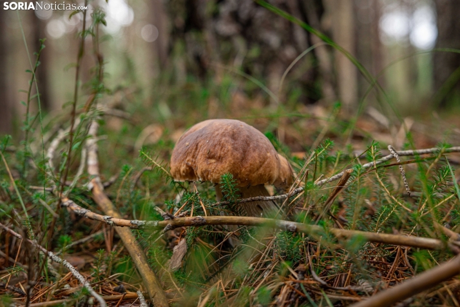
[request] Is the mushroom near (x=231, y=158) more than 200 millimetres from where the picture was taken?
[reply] yes
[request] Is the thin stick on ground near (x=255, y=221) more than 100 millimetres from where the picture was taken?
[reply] yes
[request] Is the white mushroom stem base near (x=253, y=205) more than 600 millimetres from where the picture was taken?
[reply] no
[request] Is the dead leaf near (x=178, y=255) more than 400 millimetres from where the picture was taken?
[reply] no
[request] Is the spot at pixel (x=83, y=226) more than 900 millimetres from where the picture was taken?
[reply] no
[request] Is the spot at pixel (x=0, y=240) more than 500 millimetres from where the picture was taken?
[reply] no
